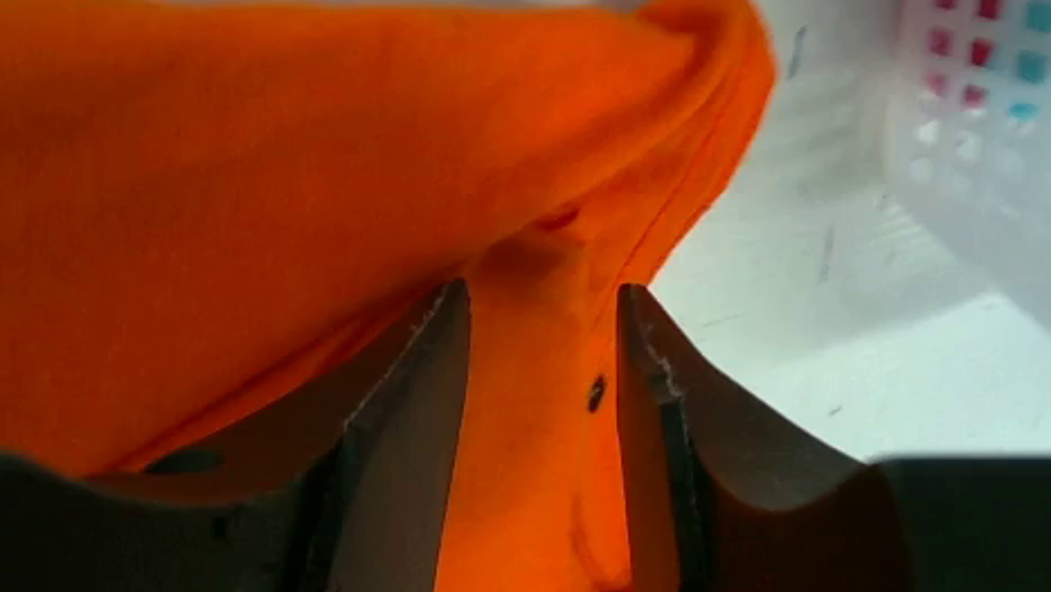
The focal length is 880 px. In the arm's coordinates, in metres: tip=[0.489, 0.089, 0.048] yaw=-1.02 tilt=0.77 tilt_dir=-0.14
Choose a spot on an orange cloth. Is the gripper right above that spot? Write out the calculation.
Orange cloth: at (138, 210)
Spot straight below the gripper: (512, 285)
Offset right in the picture ~ -0.057 m
Offset up in the picture ~ 0.023 m
Picture right, in the arm's axes = (cos(yaw), sin(yaw)) = (cos(-1.02), sin(-1.02)) = (0.523, -0.852)
Picture up, in the arm's axes = (-sin(yaw), cos(yaw)) = (0.852, 0.523)
Move = offset right * picture right + offset up * picture up = -0.057 * (0.523, -0.852) + 0.023 * (0.852, 0.523) = (-0.010, 0.061) m
Target = tip + move = (0.489, 0.089) + (-0.010, 0.061) = (0.479, 0.150) m
Distance to move = sqrt((-0.010)**2 + 0.061**2) = 0.062 m
Lined up (within 0.02 m)? 0.062 >= 0.02, so no
